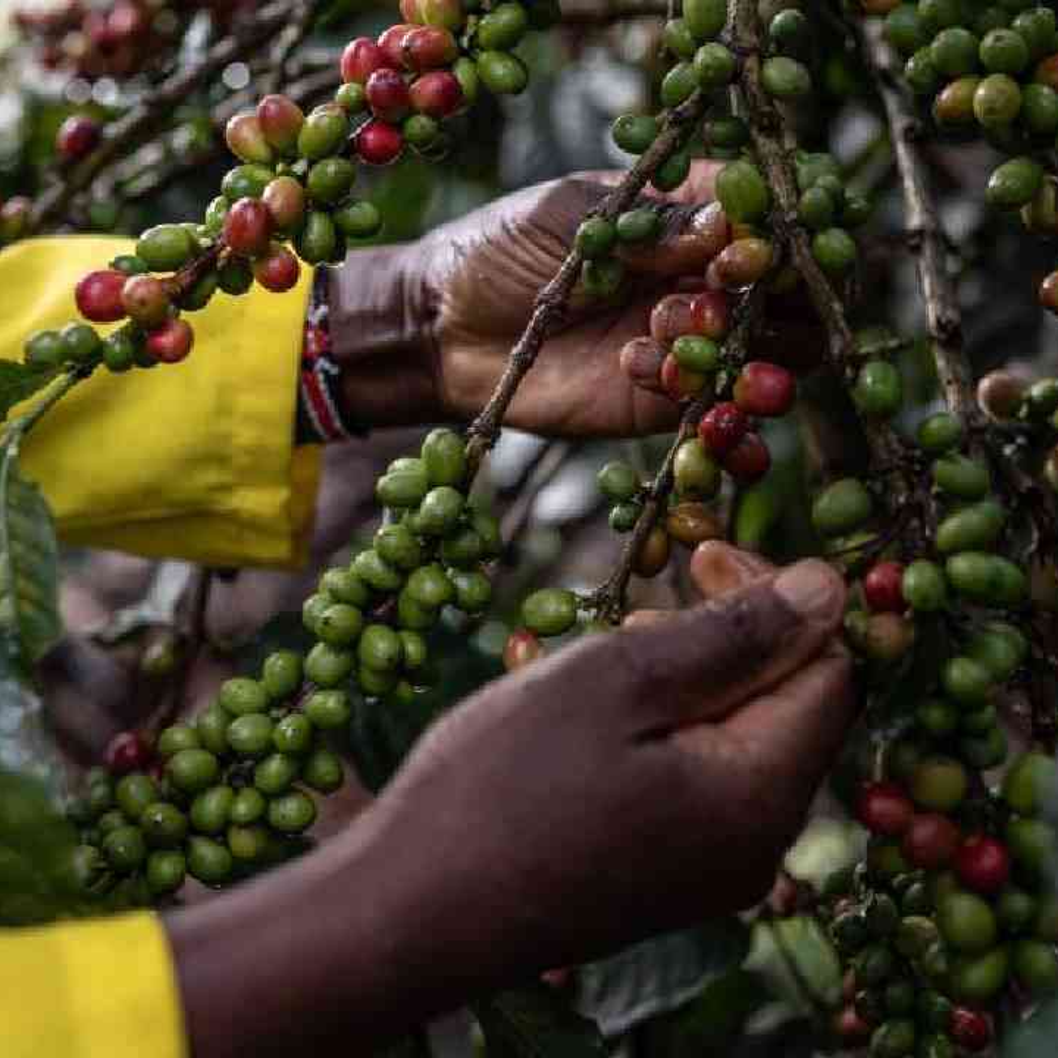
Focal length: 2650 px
the wristband at (x=321, y=375) farther than the spot at pixel (x=617, y=817) by: 314mm
the spot at pixel (x=50, y=892) depth value: 794mm
the spot at pixel (x=754, y=697) depth estimate: 785mm
3D dist the spot at pixel (x=617, y=817) to the wristband at (x=321, y=375): 362mm
